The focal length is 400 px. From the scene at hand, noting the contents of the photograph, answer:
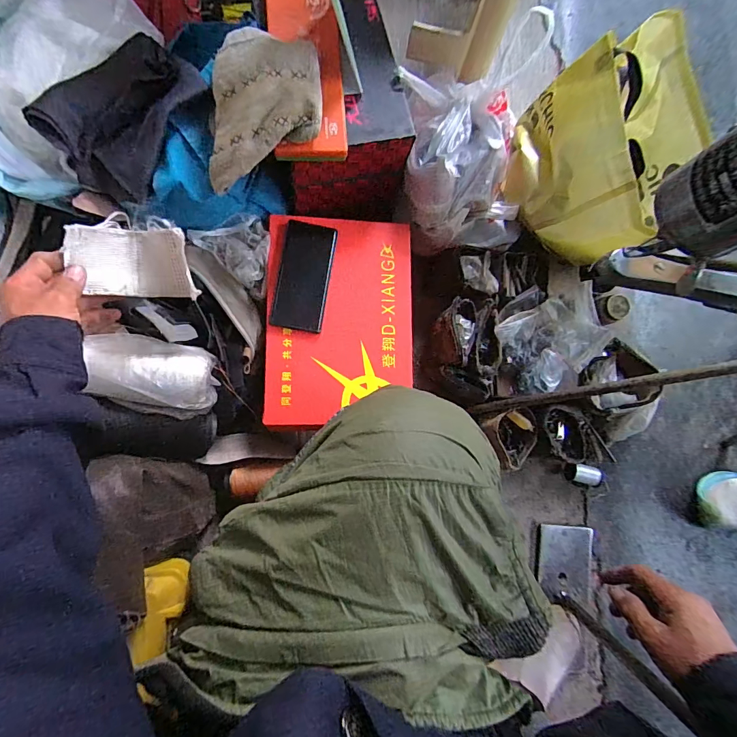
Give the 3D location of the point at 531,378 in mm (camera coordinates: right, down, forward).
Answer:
(259, 16, 637)

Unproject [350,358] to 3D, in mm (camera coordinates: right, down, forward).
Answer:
(-27, -15, 594)

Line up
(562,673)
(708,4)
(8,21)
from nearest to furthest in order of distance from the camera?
(8,21), (562,673), (708,4)

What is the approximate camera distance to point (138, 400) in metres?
0.50

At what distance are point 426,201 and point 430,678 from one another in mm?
548

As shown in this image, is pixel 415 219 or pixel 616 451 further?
pixel 616 451

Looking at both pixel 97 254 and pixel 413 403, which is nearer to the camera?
pixel 413 403

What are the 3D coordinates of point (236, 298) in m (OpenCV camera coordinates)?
(-0.193, -0.102, 0.588)

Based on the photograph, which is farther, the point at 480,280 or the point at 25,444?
the point at 480,280

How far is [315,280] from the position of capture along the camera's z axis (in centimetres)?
58.7

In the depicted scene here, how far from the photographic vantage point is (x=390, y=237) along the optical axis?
0.61 meters

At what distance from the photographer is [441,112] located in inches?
22.05

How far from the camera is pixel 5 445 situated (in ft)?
0.93

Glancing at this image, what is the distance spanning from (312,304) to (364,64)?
31.4 cm

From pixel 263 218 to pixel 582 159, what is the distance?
448 millimetres

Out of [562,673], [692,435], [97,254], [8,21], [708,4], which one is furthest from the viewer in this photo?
[708,4]

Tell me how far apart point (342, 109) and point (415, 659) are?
556 millimetres

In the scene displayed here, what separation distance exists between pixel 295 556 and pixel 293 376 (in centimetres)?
32.7

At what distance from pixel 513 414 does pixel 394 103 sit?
1.587ft

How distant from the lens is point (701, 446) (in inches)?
26.68

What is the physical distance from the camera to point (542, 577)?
672 millimetres

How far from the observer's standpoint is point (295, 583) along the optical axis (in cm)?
27.2

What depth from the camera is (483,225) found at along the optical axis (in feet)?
2.08
